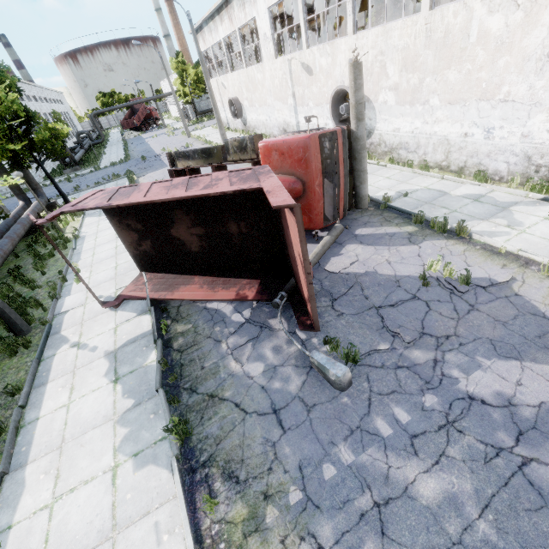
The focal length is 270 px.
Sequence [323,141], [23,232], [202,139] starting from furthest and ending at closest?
[202,139]
[23,232]
[323,141]

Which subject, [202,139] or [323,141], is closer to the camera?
[323,141]

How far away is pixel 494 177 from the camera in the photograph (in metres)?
10.1

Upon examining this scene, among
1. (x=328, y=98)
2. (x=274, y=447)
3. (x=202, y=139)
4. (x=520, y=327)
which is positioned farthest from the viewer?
(x=202, y=139)

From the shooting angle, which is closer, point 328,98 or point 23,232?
point 23,232

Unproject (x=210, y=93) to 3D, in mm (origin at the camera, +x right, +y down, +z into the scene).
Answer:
(-4787, -13591, 20562)

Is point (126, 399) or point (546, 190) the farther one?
point (546, 190)

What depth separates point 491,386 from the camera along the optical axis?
15.1ft

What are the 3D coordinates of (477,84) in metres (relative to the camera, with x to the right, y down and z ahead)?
(6.92, -6.48, 9.36)

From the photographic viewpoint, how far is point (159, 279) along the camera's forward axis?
923cm

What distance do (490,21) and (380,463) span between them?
12450 mm

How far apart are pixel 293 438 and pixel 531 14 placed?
1239 cm

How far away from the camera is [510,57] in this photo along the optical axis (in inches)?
328

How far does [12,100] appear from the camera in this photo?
1478 cm

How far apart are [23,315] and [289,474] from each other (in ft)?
33.6

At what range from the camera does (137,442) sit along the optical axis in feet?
16.7

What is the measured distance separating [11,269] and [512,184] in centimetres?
1995

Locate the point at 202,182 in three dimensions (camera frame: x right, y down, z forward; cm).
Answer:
(-171, -220, 655)

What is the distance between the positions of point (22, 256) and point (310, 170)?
50.0ft

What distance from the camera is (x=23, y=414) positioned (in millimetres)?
6102

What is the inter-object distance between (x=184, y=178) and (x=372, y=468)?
7.17 m

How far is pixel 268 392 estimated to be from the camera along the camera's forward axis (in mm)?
5332

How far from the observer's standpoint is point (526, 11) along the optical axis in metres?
7.64
